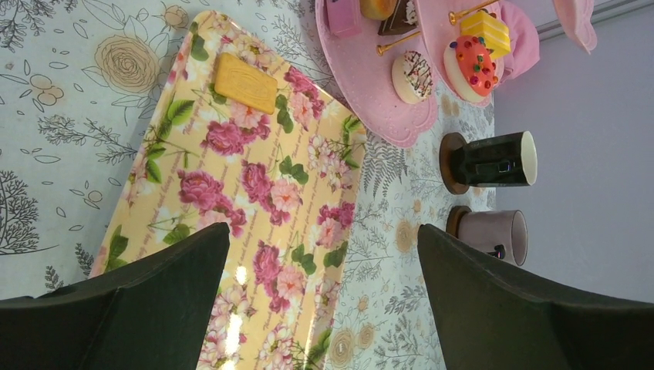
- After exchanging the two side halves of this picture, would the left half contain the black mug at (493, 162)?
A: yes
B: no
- A
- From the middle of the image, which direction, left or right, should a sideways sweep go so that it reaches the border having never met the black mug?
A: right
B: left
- B
